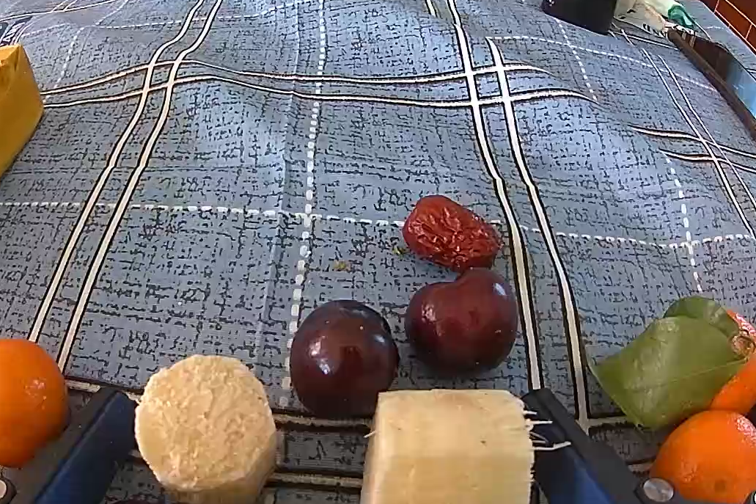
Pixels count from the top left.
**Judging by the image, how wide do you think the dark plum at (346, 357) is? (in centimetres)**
2.4cm

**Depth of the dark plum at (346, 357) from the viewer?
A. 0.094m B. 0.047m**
A

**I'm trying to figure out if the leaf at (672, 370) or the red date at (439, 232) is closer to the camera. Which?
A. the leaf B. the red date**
A

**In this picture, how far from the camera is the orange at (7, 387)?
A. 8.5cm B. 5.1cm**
A

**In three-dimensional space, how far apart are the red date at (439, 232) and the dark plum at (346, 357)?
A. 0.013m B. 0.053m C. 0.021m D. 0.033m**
B

